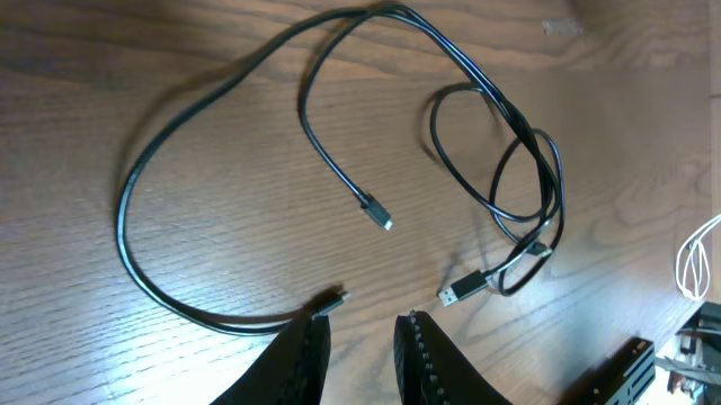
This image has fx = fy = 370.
**Question:** What distance is pixel (198, 145) from the camera at? Use a full sentence.
**Answer:** Looking through the camera, pixel (198, 145) is about 19.7 cm away.

**Question:** Estimate the distance that separates pixel (585, 96) and pixel (157, 338). Use a full sentence.
**Answer:** The distance from pixel (585, 96) to pixel (157, 338) is 47.3 cm.

**Question:** Pixel (703, 343) nearer to the lens than pixel (585, 96)?
**Answer:** Nope

**Question:** If I'm looking through this camera, how far away is pixel (252, 252)? Use a full sentence.
**Answer:** Relative to the camera, pixel (252, 252) sits at a depth of 21.7 cm.

**Question:** How far would I have to move to get from pixel (177, 235) to pixel (198, 145) in a straight line? Use a full sentence.
**Answer:** As the crow flies, pixel (177, 235) to pixel (198, 145) is 5.0 cm.

**Question:** how far away is pixel (392, 386) from the camera in this shot
Use a full sentence.
**Answer:** The camera is separated from pixel (392, 386) by 28.1 cm.

**Question:** what is distance of pixel (177, 235) to the camera
Use a full sentence.
**Answer:** Pixel (177, 235) has a depth from the camera of 19.4 cm.

